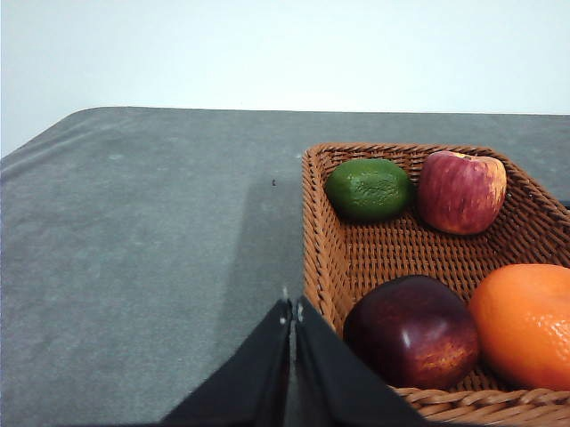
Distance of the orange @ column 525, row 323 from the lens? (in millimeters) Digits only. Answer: 206
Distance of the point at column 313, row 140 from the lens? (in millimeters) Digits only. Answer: 600
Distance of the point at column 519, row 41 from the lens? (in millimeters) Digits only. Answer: 669
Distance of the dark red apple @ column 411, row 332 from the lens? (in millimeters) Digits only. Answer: 197
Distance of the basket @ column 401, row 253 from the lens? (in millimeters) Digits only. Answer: 343
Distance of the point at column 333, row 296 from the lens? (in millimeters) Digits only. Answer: 245
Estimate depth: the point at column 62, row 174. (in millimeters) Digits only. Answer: 484
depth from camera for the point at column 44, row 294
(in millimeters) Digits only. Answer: 308
